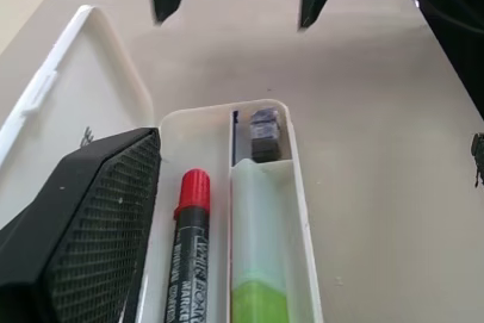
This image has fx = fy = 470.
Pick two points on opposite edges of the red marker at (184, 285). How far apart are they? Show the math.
Real size ≈ 1.8 cm
Edges: (169, 284), (207, 287)
Size in the image = √((207 − 169)² + (287 − 284)²) = 38 px
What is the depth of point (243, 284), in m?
0.211
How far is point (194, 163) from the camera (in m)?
0.300
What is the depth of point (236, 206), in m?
0.249
